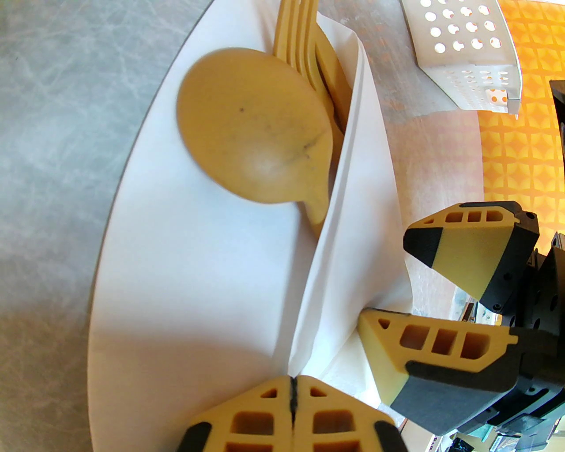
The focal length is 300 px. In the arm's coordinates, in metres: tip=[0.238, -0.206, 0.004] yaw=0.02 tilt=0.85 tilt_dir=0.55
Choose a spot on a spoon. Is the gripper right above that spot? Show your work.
Spoon: at (256, 128)
Going straight down, the gripper lands at: (268, 371)
Error right in the picture ≈ -0.019 m
Error up in the picture ≈ 0.071 m
Picture right, in the arm's axes = (cos(yaw), sin(yaw)) = (cos(0.02), sin(0.02)) = (1.000, 0.020)
Picture up, in the arm's axes = (-sin(yaw), cos(yaw)) = (-0.020, 1.000)
Move = error right × picture right + error up × picture up = -0.019 × (1.000, 0.020) + 0.071 × (-0.020, 1.000) = (-0.020, 0.071) m
New position = tip + move = (0.238, -0.206) + (-0.020, 0.071) = (0.218, -0.135) m
Distance to move = √((-0.020)² + 0.071²) = 0.074 m
Lined up (within 0.02 m)? 0.074 ≥ 0.02, so no
